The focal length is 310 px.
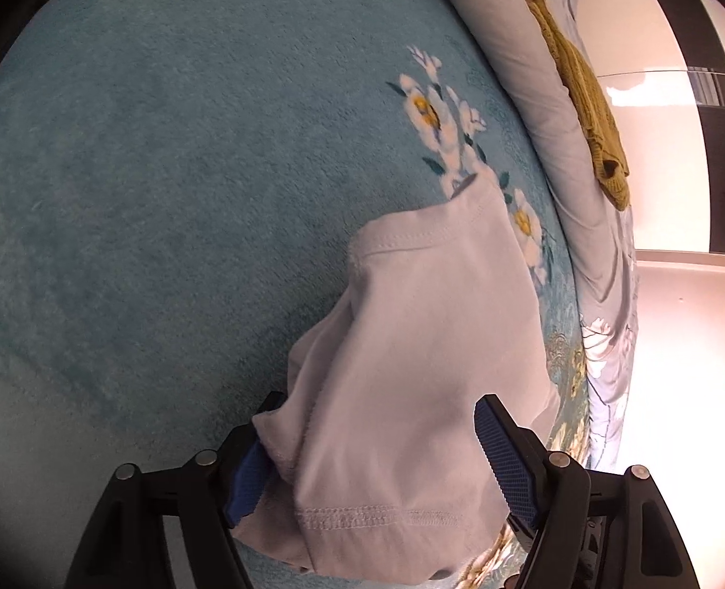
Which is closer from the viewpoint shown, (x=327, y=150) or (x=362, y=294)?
(x=362, y=294)

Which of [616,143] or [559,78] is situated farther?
[616,143]

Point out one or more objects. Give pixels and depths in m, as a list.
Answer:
- blanket [177,188]: 0.093 m

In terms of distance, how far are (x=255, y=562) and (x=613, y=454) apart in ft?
3.213

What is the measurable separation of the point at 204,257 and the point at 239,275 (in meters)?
0.015

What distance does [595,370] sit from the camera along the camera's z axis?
401 mm

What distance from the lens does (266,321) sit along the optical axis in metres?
0.116

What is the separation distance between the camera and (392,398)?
10.6 centimetres

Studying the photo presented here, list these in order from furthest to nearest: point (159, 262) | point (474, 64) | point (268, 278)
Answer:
1. point (474, 64)
2. point (268, 278)
3. point (159, 262)

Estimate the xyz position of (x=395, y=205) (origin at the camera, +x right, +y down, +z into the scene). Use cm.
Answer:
(1.7, -4.7, 15.5)

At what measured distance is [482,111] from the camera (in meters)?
0.214

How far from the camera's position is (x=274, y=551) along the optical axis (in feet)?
0.308

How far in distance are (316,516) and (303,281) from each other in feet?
0.300

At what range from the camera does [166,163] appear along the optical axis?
0.292 feet

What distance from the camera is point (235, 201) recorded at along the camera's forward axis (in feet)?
0.350

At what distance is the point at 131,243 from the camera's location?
83 millimetres

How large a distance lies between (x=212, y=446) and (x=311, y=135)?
13.8 cm

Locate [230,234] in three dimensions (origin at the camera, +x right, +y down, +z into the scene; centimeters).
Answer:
(-5.0, -2.3, 10.6)
